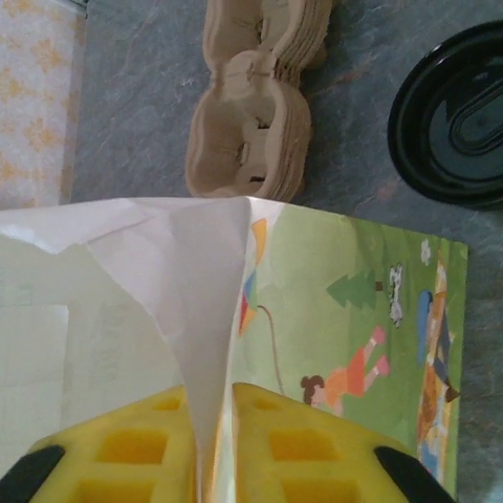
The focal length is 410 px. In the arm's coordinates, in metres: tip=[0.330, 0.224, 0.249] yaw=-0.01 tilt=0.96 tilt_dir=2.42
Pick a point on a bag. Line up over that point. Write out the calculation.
Bag: at (346, 287)
Spot straight below the gripper: (495, 332)
Error right in the picture ≈ -0.005 m
Error up in the picture ≈ 0.027 m
Picture right, in the arm's axes = (cos(yaw), sin(yaw)) = (cos(-0.01), sin(-0.01)) = (1.000, -0.010)
Picture up, in the arm's axes = (-sin(yaw), cos(yaw)) = (0.010, 1.000)
Move = error right × picture right + error up × picture up = -0.005 × (1.000, -0.010) + 0.027 × (0.010, 1.000) = (-0.005, 0.027) m
New position = tip + move = (0.330, 0.224) + (-0.005, 0.027) = (0.325, 0.251) m
Length of the move = √((-0.005)² + 0.027²) = 0.027 m
Lined up already (within 0.02 m)? 0.027 ≥ 0.02, so no
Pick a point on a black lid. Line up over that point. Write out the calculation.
Black lid: at (467, 128)
Spot straight below the gripper: (495, 332)
Error right in the picture ≈ 0.007 m (measured in the arm's xy plane; from this camera angle, the point appears left of the landing spot)
Error up in the picture ≈ 0.113 m
Picture right, in the arm's axes = (cos(yaw), sin(yaw)) = (cos(-0.01), sin(-0.01)) = (1.000, -0.010)
Picture up, in the arm's axes = (-sin(yaw), cos(yaw)) = (0.010, 1.000)
Move = error right × picture right + error up × picture up = 0.007 × (1.000, -0.010) + 0.113 × (0.010, 1.000) = (0.008, 0.113) m
New position = tip + move = (0.330, 0.224) + (0.008, 0.113) = (0.338, 0.337) m
Length of the move = √(0.008² + 0.113²) = 0.113 m
Lined up already (within 0.02 m)? 0.113 ≥ 0.02, so no
